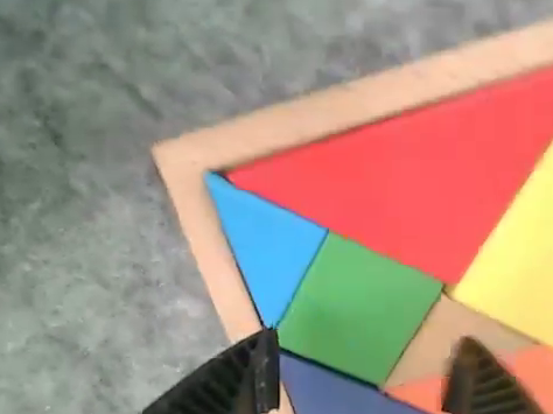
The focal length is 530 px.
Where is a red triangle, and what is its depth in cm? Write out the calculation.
Position in the image: (418, 183)
Edge pixels: (415, 110), (466, 268)
Size in the image = √((466 - 415)² + (268 - 110)²) = 166 px
Real size ≈ 4.3 cm
Depth = focal length × real size / size in the image = 530 × 4.3 / 166 = 13.7 cm
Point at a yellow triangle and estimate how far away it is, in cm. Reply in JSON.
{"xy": [547, 275], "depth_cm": 14.3}
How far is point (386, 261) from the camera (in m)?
0.14
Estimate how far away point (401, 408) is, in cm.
15.4
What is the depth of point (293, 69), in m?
0.13
